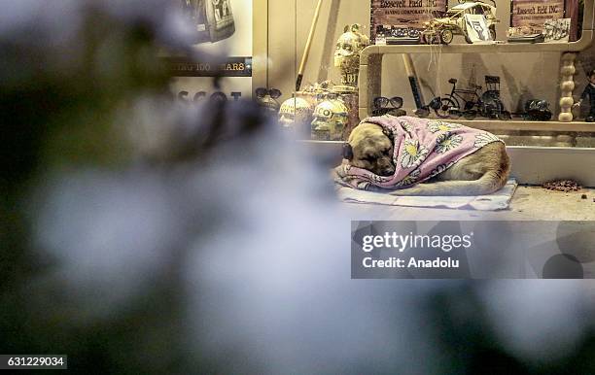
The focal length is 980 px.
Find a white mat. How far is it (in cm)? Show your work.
Position in the image: (433, 200)
Opposite edges: (339, 198), (510, 198)
Size in the image = 510 − 339 = 171 px
Actual size ≈ 78.6 cm
Distance = focal length × actual size / size in the image = 980 × 78.6 / 171 = 450.5 cm
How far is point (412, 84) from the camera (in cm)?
466.3
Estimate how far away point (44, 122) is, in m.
4.439
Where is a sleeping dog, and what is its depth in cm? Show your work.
Position in the image: (423, 158)
Opposite edges: (343, 153), (508, 162)
Size in the image = √((508 − 343)² + (162 − 153)²) = 165 px
Actual size ≈ 82.5 cm
Distance = focal length × actual size / size in the image = 980 × 82.5 / 165 = 490.0 cm
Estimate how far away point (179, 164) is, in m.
4.447
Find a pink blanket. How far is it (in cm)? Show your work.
Position in the image: (417, 151)
Opposite edges: (339, 176), (497, 137)
Size in the image = √((497 − 339)² + (176 − 137)²) = 163 px
Actual size ≈ 81.4 cm
Distance = focal length × actual size / size in the image = 980 × 81.4 / 163 = 489.4 cm
